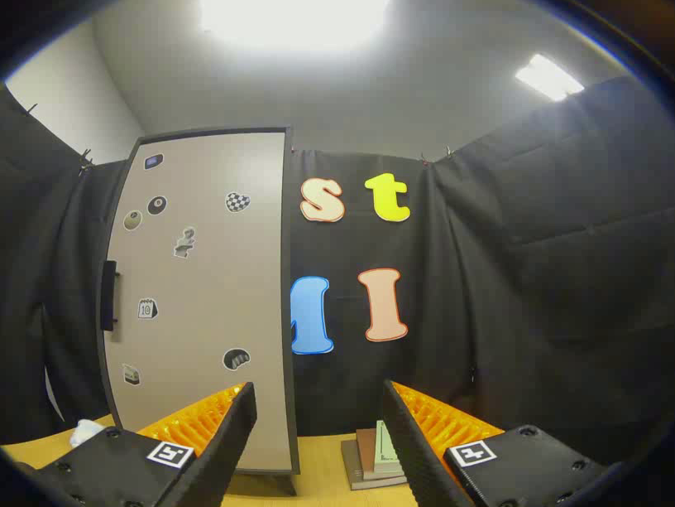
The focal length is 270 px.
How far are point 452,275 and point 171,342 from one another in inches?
34.88

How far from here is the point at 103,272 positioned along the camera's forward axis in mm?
347

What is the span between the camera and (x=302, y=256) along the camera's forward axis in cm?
112.1

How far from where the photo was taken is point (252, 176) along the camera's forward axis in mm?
488

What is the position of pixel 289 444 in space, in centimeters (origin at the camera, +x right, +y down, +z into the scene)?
(-7.7, 37.8, 34.6)

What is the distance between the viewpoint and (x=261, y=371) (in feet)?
1.27

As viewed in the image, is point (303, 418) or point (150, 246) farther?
point (303, 418)

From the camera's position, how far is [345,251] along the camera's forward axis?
1.10 m

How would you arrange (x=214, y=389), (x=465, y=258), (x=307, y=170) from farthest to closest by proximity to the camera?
1. (x=307, y=170)
2. (x=465, y=258)
3. (x=214, y=389)

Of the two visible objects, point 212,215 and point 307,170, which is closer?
point 212,215

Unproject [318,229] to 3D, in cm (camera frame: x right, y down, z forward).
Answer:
(-8.3, -12.1, 114.6)

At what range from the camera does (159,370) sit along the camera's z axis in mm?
355

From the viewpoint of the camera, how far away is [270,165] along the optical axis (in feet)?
1.64

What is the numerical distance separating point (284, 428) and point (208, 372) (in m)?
0.18

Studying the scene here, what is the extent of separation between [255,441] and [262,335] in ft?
0.77

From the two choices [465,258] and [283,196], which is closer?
[283,196]

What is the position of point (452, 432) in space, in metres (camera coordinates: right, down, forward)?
(0.051, 0.083, 0.080)

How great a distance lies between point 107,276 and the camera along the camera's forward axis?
1.143ft

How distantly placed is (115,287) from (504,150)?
1217mm

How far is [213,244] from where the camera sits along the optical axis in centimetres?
43.8

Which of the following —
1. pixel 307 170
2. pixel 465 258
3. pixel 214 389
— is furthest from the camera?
pixel 307 170

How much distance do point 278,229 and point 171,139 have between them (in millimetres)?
394

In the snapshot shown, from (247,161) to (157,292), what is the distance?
340 mm
